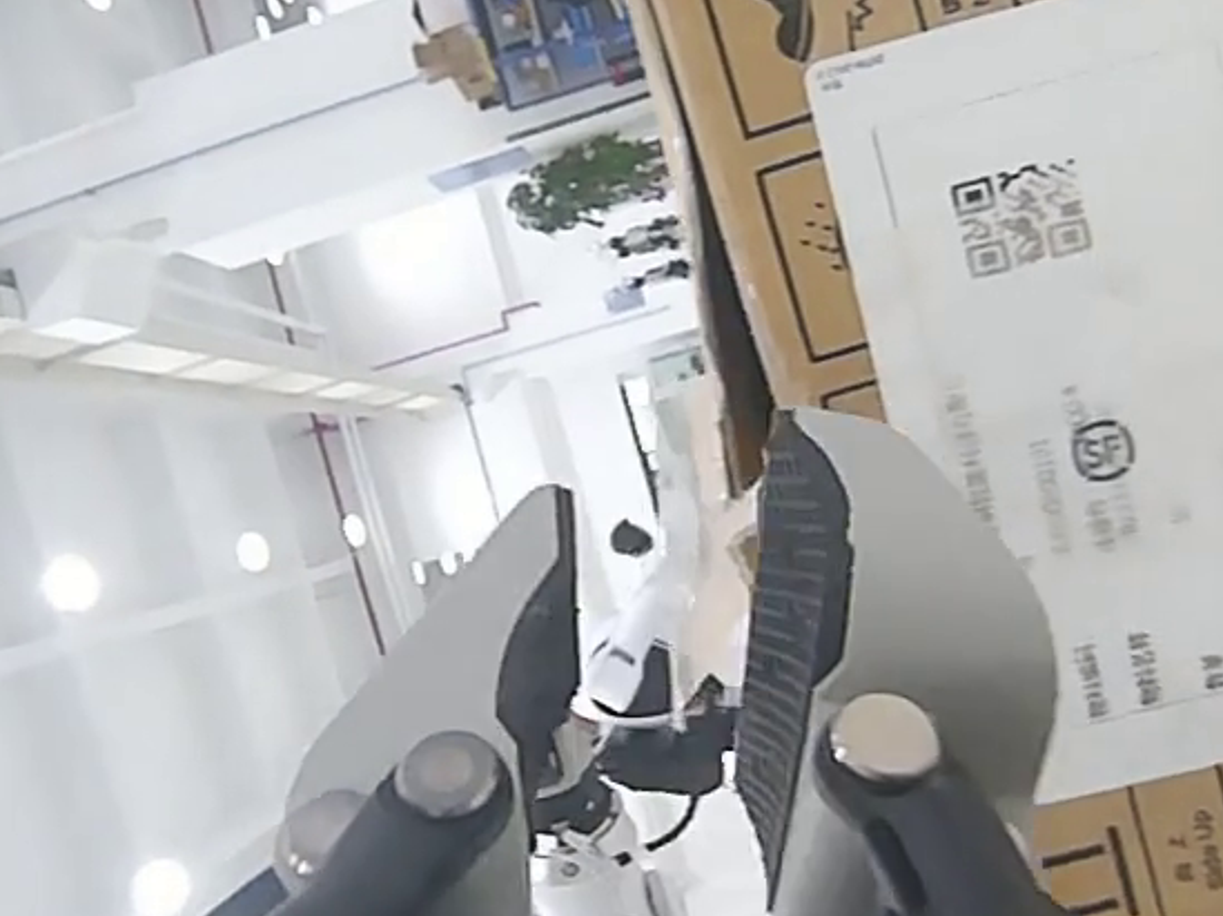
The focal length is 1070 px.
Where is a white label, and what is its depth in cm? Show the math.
Location: (1074, 192)
Edge pixels: (1032, 5), (1211, 762)
Apparent span = √((1211 − 1032)² + (762 − 5)²) = 778 px
Real span ≈ 12.4 cm
Depth = focal length × real span / apparent span = 1070 × 12.4 / 778 = 17.1 cm
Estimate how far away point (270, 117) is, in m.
5.49
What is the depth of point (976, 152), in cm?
16.4
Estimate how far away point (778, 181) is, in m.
0.17
